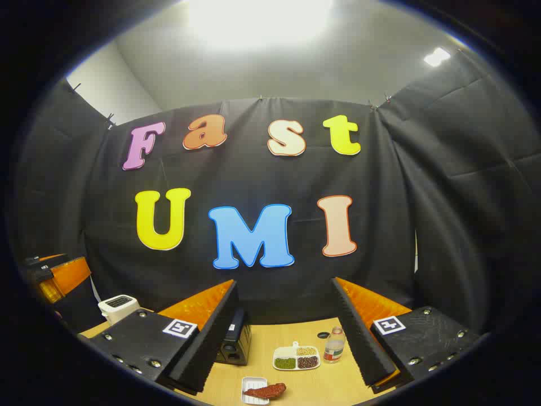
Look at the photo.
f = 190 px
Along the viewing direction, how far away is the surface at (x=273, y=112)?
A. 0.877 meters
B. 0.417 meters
A
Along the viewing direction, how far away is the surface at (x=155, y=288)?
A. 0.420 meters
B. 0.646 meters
B
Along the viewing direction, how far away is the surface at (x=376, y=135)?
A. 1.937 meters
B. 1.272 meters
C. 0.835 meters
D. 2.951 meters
C
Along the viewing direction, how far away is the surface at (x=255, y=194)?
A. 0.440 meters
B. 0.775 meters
B
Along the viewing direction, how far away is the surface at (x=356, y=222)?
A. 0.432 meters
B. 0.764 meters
B
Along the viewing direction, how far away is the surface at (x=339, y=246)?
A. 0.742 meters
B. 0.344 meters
A
